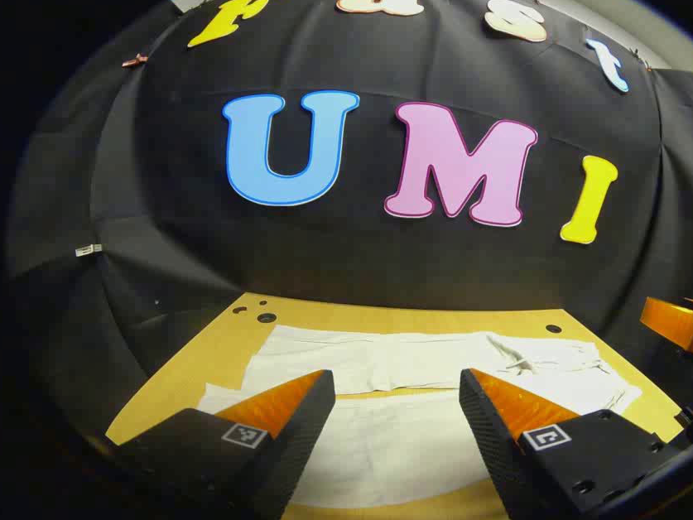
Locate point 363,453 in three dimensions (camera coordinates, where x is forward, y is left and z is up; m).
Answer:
(0.292, -0.005, -0.322)

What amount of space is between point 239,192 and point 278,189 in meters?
0.110

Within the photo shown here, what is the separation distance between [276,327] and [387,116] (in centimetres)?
62.8

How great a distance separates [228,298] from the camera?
84.2 cm

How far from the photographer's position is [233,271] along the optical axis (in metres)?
0.779

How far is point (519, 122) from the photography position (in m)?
0.421

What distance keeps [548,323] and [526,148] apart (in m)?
0.581

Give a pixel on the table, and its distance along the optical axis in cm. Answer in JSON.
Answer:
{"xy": [200, 358], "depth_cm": 49.8}

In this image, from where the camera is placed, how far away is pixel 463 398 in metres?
0.128

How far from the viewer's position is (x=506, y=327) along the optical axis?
0.619 metres

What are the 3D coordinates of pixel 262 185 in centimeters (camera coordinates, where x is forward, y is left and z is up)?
(58.7, 20.5, 19.7)

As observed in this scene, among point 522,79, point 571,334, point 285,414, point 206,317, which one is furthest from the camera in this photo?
point 206,317

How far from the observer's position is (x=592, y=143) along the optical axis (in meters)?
0.384

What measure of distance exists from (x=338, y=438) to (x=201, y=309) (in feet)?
2.358

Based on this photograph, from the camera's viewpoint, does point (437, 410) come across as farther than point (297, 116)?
No

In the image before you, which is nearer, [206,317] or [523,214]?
[523,214]

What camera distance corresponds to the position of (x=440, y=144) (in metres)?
0.486

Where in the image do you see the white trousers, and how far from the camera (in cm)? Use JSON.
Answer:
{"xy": [400, 441], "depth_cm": 31.1}

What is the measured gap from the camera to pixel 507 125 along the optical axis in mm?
431
